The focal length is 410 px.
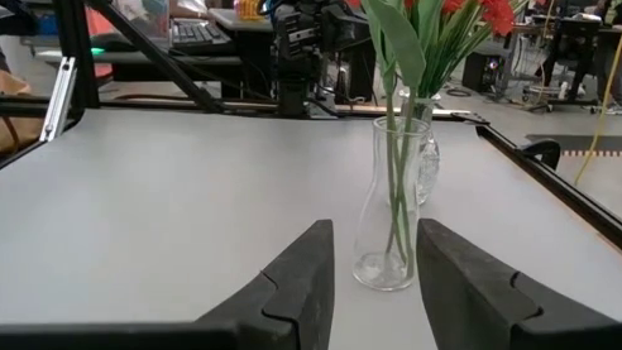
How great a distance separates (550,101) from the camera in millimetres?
4758

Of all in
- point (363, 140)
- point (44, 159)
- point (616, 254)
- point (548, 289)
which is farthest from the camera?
point (363, 140)

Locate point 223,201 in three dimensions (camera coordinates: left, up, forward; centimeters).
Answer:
(10.1, -3.1, 48.4)

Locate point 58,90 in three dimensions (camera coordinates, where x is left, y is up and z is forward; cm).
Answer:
(40.2, 13.6, 67.6)

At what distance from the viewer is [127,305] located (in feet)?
1.086

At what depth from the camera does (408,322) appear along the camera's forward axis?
32.4 cm

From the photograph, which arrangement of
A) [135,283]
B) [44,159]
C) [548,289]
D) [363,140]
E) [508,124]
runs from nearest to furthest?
[548,289], [135,283], [44,159], [363,140], [508,124]

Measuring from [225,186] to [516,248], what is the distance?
0.344 metres

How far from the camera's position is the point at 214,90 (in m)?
1.010

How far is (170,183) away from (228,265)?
0.611 ft

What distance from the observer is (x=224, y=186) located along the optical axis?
51.9 cm

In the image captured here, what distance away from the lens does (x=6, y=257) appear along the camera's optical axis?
0.380 m

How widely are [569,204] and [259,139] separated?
45.9 cm

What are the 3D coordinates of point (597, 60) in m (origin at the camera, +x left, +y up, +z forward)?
(-3.351, 1.348, 4.541)

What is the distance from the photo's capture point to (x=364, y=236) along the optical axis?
14.40 inches

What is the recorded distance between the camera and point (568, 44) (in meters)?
4.561

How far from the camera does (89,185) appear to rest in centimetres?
50.8

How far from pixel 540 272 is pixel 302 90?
0.495 metres

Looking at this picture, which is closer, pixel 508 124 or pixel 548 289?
pixel 548 289

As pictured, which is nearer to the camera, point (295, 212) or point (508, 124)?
point (295, 212)

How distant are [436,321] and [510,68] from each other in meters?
5.765

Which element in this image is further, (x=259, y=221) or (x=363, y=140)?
(x=363, y=140)

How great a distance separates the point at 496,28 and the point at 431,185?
0.198 metres
